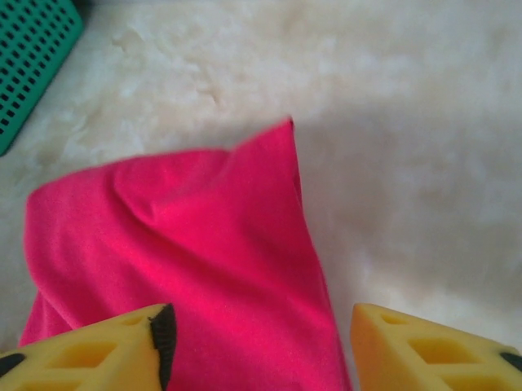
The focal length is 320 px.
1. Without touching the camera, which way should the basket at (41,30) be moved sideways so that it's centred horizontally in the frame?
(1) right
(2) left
(1) right
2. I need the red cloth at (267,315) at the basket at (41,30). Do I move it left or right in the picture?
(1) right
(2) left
(2) left
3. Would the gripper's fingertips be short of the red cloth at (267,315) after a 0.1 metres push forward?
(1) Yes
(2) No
(2) No
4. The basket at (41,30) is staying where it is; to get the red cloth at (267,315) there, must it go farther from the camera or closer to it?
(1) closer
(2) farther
(2) farther
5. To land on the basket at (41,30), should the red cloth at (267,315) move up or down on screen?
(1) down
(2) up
(2) up
